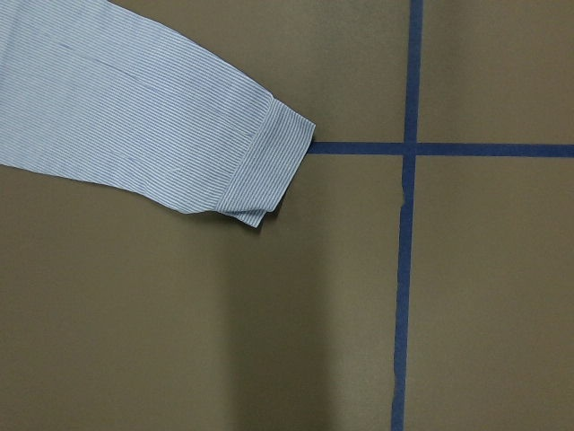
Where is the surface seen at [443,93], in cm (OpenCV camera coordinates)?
(12.2, -9.5, 32.7)

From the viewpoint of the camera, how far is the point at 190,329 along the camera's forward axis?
36.2cm

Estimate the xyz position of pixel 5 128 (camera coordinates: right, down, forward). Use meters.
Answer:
(-0.263, -0.079, 0.384)

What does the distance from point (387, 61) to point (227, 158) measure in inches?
5.97

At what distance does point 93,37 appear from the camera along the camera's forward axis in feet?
1.211

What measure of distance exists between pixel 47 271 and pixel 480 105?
401 millimetres

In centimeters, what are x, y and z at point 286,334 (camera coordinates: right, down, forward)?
(-0.1, 10.1, 34.9)

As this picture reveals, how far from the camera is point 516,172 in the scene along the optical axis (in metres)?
0.320

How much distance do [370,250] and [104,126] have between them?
0.258 m

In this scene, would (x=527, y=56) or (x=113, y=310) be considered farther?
(x=113, y=310)

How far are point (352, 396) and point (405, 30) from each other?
29.9cm

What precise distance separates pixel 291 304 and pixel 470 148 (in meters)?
0.190

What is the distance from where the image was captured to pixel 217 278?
358 mm

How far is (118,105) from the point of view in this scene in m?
0.368

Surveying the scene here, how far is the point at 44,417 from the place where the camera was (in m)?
0.385

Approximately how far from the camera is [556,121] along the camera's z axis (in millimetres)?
315

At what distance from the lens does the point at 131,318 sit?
370 mm

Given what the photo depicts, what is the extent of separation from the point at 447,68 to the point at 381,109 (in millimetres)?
59

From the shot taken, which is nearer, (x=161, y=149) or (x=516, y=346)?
(x=516, y=346)

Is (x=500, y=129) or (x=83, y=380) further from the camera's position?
(x=83, y=380)

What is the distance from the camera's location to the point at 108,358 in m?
0.374
